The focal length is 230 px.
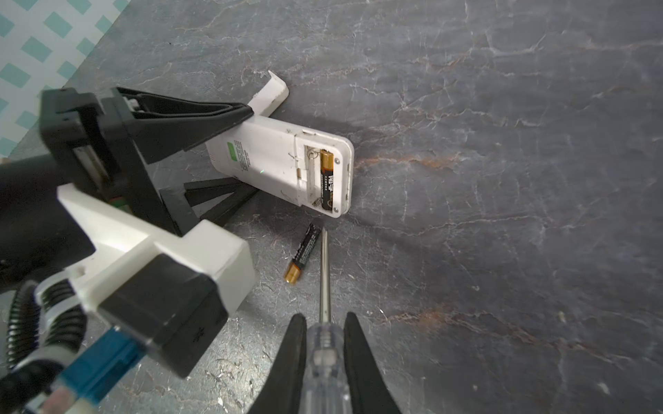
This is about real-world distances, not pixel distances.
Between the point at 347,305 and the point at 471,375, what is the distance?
0.076 meters

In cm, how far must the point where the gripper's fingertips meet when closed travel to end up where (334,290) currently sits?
7.2

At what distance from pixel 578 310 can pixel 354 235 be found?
5.05 inches

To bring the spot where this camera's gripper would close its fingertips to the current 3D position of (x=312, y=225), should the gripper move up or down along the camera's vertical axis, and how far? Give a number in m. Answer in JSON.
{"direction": "up", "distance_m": 0.030}

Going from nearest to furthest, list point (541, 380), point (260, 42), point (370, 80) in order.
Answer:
point (541, 380) < point (370, 80) < point (260, 42)

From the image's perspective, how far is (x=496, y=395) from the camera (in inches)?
4.85

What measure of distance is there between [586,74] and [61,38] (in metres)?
0.801

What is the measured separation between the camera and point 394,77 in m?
0.210

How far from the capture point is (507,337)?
5.10 inches

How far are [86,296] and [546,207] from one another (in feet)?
0.748

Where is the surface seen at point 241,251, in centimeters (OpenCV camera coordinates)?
(-3.5, 2.1, 9.6)

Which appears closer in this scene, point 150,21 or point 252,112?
point 252,112

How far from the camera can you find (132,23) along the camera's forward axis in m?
0.429

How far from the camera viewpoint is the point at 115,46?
418 millimetres

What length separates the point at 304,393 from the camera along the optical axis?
2.48 inches

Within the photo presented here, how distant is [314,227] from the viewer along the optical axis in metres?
0.181

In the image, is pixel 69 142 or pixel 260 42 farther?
pixel 260 42

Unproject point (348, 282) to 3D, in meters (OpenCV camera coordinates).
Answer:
(0.016, 0.056, 0.164)

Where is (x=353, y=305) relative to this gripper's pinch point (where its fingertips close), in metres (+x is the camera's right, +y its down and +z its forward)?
(0.019, 0.018, 0.064)

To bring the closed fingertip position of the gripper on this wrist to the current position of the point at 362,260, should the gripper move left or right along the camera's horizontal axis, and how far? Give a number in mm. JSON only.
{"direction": "right", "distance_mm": 27}

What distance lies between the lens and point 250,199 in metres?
0.213

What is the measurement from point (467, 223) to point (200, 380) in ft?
0.717

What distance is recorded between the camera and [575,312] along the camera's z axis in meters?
0.125

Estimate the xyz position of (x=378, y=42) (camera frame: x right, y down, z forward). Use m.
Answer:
(0.051, -0.143, 0.229)

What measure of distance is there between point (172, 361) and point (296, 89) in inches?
8.97

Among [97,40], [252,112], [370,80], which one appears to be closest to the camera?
[252,112]

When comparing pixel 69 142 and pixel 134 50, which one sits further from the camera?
pixel 134 50
